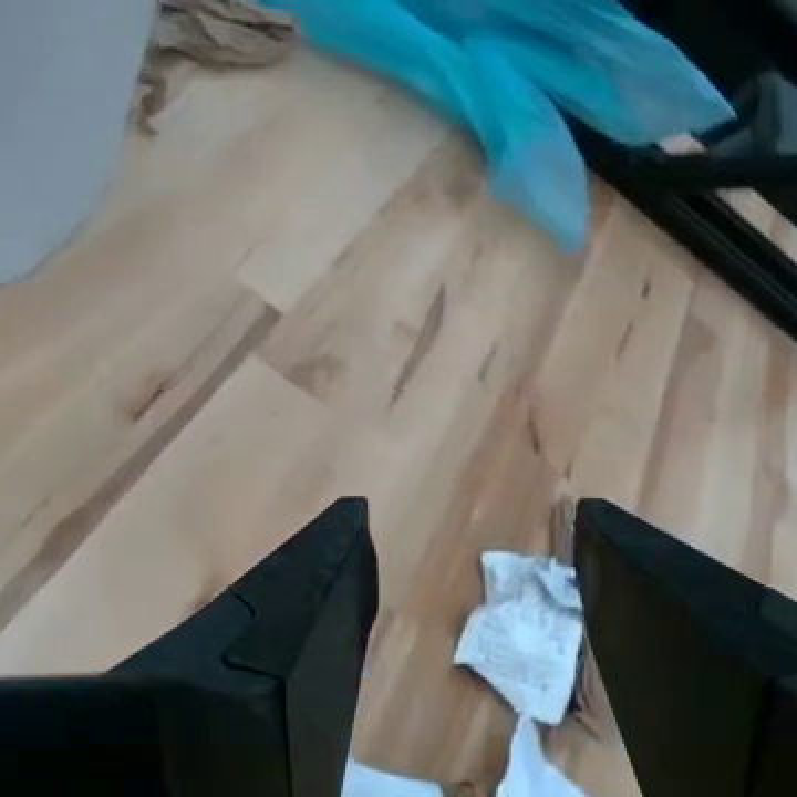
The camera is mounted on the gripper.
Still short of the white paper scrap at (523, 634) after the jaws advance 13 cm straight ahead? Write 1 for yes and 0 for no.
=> 1
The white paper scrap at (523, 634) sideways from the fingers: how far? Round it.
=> 0.04 m right
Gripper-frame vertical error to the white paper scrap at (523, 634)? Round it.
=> 0.15 m down
